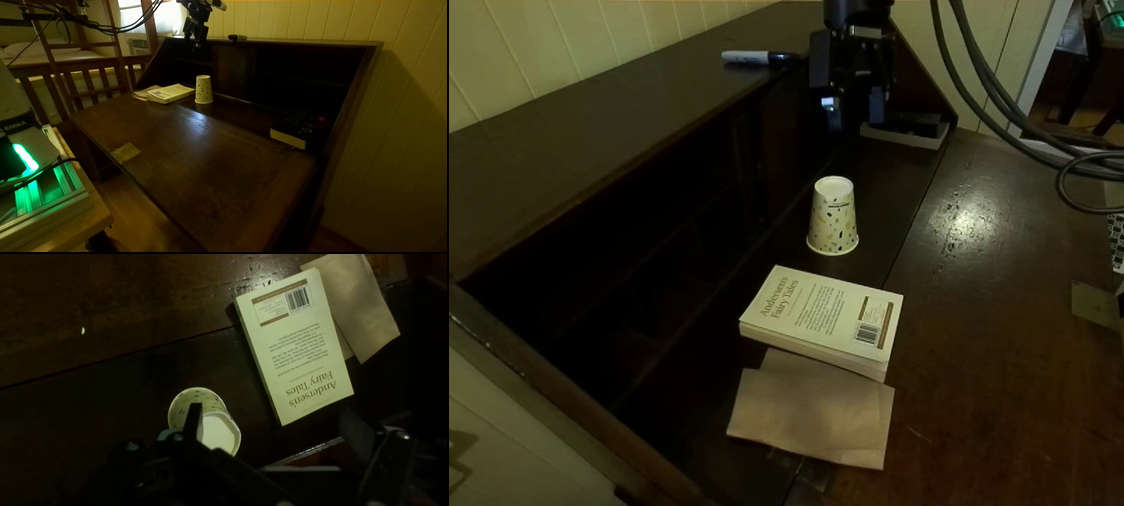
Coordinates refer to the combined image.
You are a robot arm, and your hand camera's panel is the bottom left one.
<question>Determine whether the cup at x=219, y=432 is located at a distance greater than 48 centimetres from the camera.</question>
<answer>no</answer>
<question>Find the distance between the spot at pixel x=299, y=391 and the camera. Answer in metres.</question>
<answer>0.380 metres</answer>
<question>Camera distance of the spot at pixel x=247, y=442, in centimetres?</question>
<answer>39.1 centimetres</answer>
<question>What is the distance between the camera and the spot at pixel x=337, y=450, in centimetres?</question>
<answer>42.3 centimetres</answer>
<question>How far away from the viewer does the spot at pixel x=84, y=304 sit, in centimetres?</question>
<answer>33.7 centimetres</answer>
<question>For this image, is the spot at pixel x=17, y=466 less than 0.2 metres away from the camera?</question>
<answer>no</answer>
